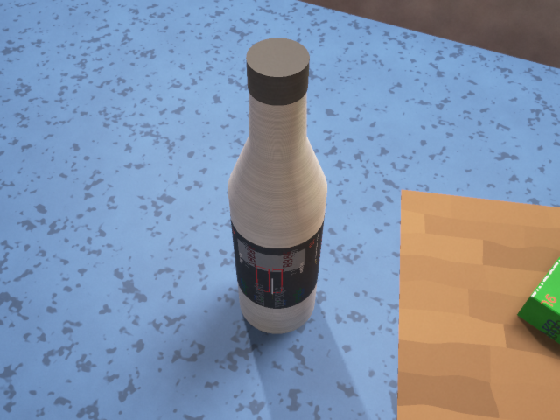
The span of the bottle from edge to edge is 6 centimeters.
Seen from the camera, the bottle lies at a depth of 31 centimeters.
